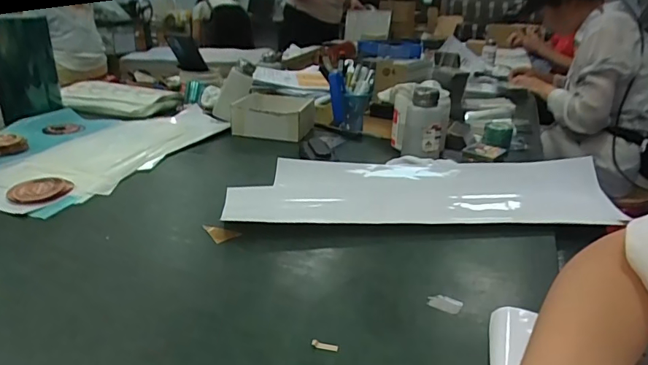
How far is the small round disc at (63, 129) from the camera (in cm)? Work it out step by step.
Opposite edges: (42, 131), (84, 127)
Actual span ~ 8.0 cm
Apparent span = sqrt((84 - 42)**2 + (131 - 127)**2) = 42 px
Focal length ~ 460 px
Distance from the camera = focal length * actual span / apparent span = 460 * 8.0 / 42 = 87.6 cm
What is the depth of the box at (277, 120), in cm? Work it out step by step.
Opposite edges: (230, 113), (314, 121)
Actual span ~ 16.7 cm
Apparent span = sqrt((314 - 230)**2 + (121 - 113)**2) = 84 px
Distance from the camera = focal length * actual span / apparent span = 460 * 16.7 / 84 = 91.5 cm
